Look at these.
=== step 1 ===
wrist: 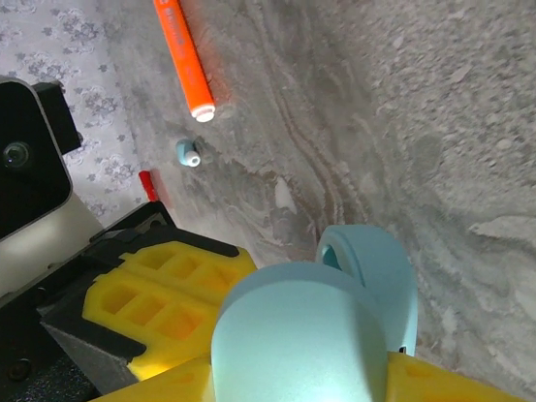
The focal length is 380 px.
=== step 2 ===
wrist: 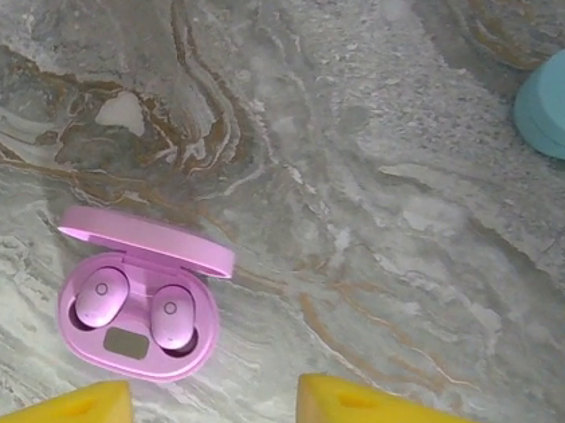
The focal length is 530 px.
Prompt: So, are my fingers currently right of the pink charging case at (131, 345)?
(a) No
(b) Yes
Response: b

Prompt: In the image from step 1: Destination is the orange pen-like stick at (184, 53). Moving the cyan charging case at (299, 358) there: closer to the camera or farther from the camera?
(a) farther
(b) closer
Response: a

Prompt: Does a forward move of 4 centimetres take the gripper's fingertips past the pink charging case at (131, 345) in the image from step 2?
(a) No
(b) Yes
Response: a

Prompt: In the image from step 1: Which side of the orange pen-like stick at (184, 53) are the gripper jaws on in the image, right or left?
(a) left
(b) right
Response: b

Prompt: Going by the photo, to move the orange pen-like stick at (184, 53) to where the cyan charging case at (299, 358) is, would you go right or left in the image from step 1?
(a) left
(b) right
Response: b

